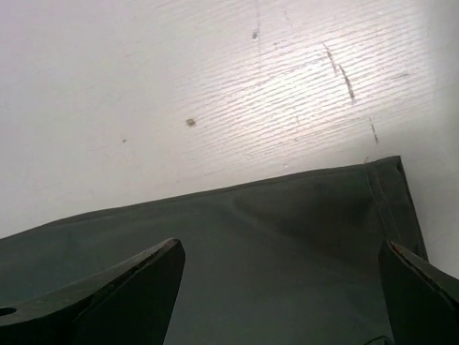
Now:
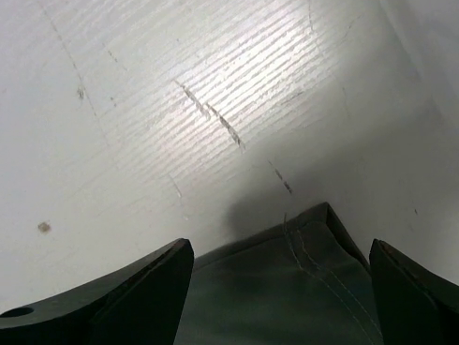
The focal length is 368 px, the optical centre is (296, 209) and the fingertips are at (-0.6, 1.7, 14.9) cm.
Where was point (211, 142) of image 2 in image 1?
[333, 92]
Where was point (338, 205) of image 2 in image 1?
[407, 161]
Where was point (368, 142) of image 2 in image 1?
[443, 121]
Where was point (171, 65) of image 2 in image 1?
[324, 32]
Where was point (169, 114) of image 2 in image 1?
[310, 65]
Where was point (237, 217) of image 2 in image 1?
[333, 150]
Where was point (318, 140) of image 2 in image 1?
[408, 110]
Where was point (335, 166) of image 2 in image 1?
[415, 132]
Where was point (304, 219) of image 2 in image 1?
[381, 163]
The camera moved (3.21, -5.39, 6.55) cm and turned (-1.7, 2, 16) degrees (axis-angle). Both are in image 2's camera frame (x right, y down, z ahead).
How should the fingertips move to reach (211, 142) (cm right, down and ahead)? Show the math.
In image 1: (333, 92)
Lens distortion: small
Corrected for the turn = (333, 92) rotated by (1.7, -2, -16) degrees = (285, 76)
Shift in x = 285 − 211 = 74 px
Pixels from centre = 285 − 296 = -11 px
Depth = (focal length × move right − pixels from centre × move ahead) ÷ shift = (368 × 3.21 − (-11) × 6.55) ÷ 74 = (1181.28 − (-72.05)) ÷ 74 = 1253.33 ÷ 74 = 16.9 cm
Right of the camera = (x − centre x) × depth ÷ focal length = (211 − 296) × 16.9 ÷ 368 = -3.9 cm
Down from the camera = (y − centre y) × depth ÷ focal length = (142 − 209) × 16.9 ÷ 368 = -3.1 cm
Offset = (right, down, depth) − fingertips = (-3.9, -3.1, 16.9) − (-0.6, 1.7, 14.9) = (-3.3, -4.8, 2.0) cm
Between the fingers? no
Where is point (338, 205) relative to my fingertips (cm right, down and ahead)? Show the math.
In image 1: (407, 161)
Lens distortion: small
Corrected for the turn = (407, 161) rotated by (1.7, -2, -16) degrees = (375, 124)
Shift in y = 124 − 205 = -81 px
Pixels from centre = 124 − 209 = -85 px
Depth = (focal length × move down − pixels from centre × move ahead) ÷ shift = (368 × (-5.39) − (-85) × 6.55) ÷ (-81) = (-1983.52 − (-556.75)) ÷ (-81) = -1426.77 ÷ (-81) = 17.6 cm
Right of the camera = (x − centre x) × depth ÷ focal length = (338 − 296) × 17.6 ÷ 368 = 2.0 cm
Down from the camera = (y − centre y) × depth ÷ focal length = (205 − 209) × 17.6 ÷ 368 = -0.2 cm
Offset = (right, down, depth) − fingertips = (2.0, -0.2, 17.6) − (-0.6, 1.7, 14.9) = (2.6, -1.9, 2.7) cm
Between the fingers? no
